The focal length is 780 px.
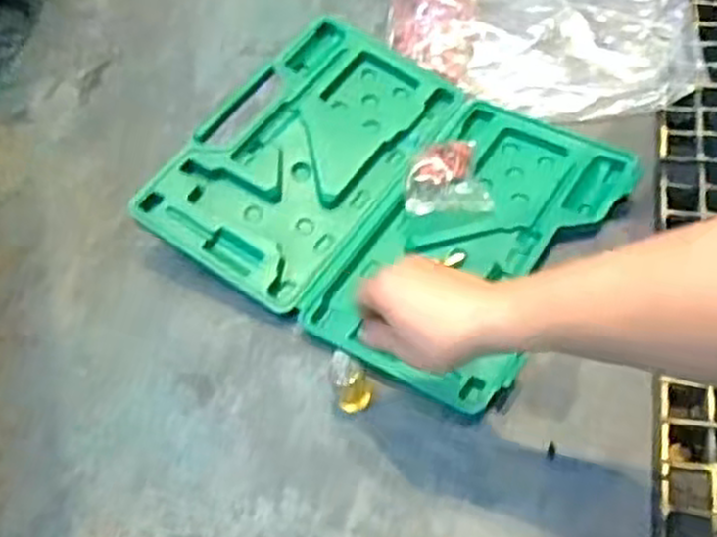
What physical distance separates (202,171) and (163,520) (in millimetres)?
339

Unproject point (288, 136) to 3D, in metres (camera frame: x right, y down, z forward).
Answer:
(-0.072, -0.138, 0.828)

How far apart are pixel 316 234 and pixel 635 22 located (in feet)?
1.564

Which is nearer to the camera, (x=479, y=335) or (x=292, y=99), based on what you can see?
(x=479, y=335)

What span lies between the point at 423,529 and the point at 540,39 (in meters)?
0.568

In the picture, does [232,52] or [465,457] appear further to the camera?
[232,52]

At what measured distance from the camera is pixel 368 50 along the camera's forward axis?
0.888 m

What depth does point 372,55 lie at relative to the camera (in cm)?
88.6

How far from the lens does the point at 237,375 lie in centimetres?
72.9

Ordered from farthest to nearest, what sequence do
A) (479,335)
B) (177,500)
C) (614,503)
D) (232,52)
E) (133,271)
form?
(232,52)
(133,271)
(177,500)
(614,503)
(479,335)

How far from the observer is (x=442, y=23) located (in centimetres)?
89.6

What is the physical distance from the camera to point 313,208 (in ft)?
2.627

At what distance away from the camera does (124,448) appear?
70.4 centimetres

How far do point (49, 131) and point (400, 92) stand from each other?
0.441m

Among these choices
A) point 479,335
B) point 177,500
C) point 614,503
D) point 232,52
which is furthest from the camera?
point 232,52

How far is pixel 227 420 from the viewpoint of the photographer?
27.78 inches

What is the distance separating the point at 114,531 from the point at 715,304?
51.2cm

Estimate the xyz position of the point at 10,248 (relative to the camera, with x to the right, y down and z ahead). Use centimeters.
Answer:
(-37.4, -2.1, 87.8)

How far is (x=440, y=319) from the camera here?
49.8 cm

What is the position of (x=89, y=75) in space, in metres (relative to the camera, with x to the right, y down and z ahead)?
(-0.347, -0.250, 1.047)

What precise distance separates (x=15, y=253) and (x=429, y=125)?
0.467 m

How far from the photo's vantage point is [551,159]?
81.0cm

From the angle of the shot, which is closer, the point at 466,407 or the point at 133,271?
the point at 466,407
